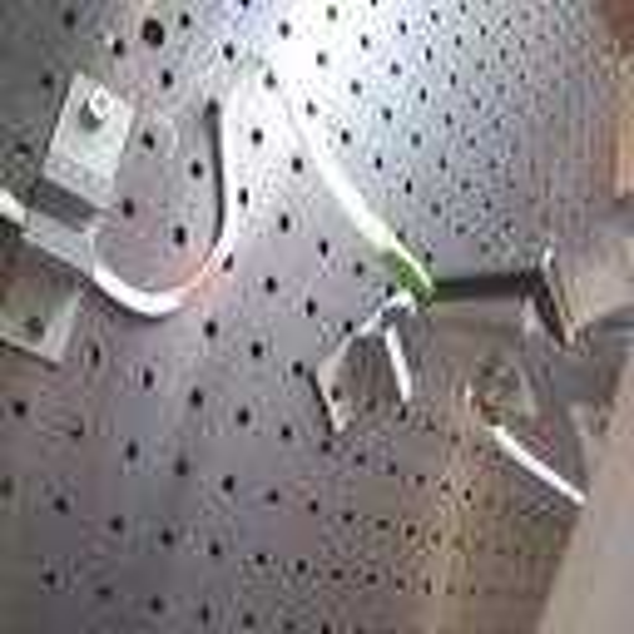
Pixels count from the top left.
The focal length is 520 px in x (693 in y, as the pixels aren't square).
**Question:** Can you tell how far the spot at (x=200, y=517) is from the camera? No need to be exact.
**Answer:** 9 inches

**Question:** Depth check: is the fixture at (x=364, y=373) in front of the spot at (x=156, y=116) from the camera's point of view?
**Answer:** no

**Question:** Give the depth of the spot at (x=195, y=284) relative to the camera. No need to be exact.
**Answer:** 9 inches

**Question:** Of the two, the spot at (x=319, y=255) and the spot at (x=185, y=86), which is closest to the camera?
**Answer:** the spot at (x=185, y=86)

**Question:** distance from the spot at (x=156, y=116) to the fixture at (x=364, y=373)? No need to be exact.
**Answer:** 6 inches

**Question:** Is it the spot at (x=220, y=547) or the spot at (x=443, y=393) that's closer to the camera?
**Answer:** the spot at (x=220, y=547)

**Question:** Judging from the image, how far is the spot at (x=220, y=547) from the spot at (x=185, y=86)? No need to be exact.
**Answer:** 7 inches

